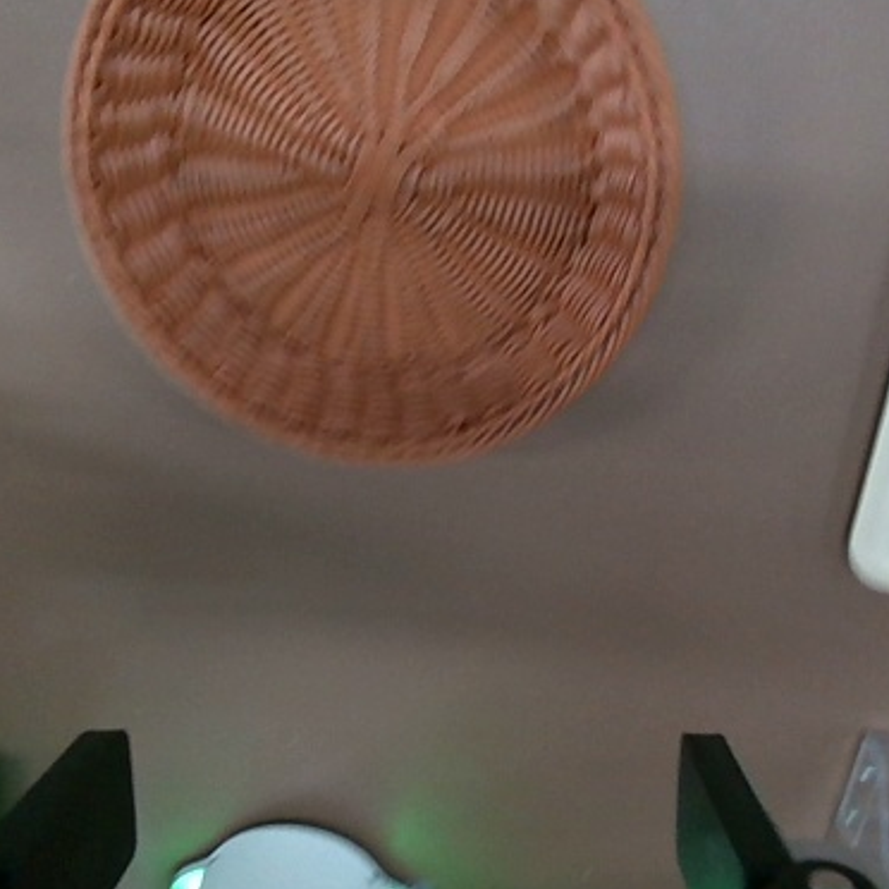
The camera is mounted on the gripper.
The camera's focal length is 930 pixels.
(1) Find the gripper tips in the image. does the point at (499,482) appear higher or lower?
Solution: higher
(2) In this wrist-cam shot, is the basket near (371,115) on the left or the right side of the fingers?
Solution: left
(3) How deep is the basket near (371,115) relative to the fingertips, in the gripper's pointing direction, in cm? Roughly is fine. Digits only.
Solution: 34
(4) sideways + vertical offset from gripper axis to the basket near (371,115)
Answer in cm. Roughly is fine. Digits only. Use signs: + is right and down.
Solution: -4, -17
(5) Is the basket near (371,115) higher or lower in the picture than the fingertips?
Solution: higher
